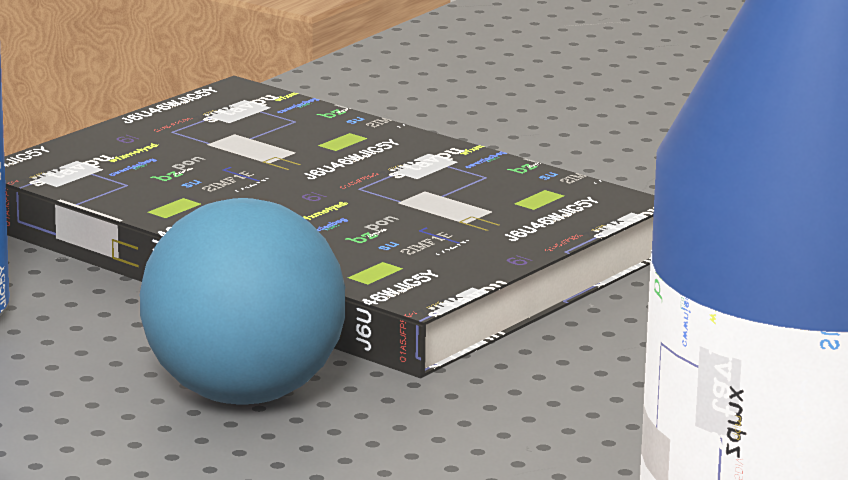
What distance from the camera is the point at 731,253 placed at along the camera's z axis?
1.859 ft

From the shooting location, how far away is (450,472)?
0.796 metres

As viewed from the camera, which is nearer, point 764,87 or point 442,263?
point 764,87

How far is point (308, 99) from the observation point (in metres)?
1.024

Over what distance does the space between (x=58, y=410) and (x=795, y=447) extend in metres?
0.307

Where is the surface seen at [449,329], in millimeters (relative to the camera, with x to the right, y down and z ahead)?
(7, 26, 861)

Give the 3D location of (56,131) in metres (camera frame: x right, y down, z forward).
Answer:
(-0.333, -0.098, 2.725)

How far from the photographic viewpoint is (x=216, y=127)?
99.6cm

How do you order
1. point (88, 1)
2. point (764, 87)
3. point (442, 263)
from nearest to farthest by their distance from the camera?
1. point (764, 87)
2. point (442, 263)
3. point (88, 1)

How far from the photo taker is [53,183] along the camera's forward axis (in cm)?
94.4

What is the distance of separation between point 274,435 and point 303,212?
12.5cm

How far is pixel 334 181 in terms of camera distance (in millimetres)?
951

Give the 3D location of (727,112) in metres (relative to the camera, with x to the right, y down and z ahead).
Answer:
(0.057, -0.024, 0.569)

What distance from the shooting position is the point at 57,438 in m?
0.812

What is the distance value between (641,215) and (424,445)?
0.148 meters

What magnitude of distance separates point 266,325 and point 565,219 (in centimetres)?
15.1

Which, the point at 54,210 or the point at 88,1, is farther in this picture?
the point at 88,1

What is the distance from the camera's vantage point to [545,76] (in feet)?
3.625

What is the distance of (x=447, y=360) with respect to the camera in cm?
86.2

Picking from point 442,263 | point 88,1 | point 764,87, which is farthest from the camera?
point 88,1

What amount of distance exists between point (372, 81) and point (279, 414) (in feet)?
0.947

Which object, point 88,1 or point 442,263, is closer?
point 442,263

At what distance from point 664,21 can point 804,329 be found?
0.614m
